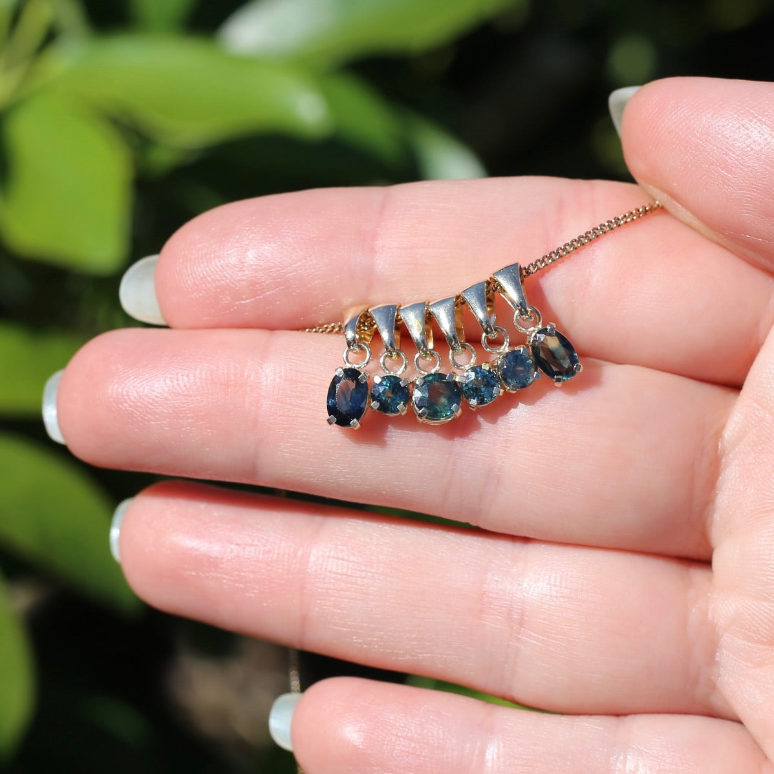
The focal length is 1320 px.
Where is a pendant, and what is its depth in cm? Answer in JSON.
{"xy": [350, 380], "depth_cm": 14.9}
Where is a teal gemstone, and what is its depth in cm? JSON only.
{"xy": [554, 354], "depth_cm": 14.9}
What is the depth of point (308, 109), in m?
0.157
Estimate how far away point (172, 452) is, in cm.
15.1
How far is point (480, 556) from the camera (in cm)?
15.5
